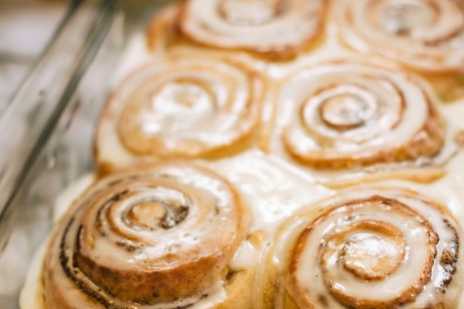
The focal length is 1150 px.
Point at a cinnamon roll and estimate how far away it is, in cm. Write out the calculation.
Position in the image: (154, 265)
Endpoints: (42, 279), (259, 249)
Span in the image = √((259 − 42)² + (279 − 249)²) = 219 px
Physical span ≈ 9.0 cm
Depth = focal length × physical span ÷ span in the image = 1150 × 9.0 ÷ 219 = 47.3 cm
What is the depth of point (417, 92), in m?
0.540
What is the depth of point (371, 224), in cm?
47.1
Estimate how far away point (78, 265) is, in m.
0.476
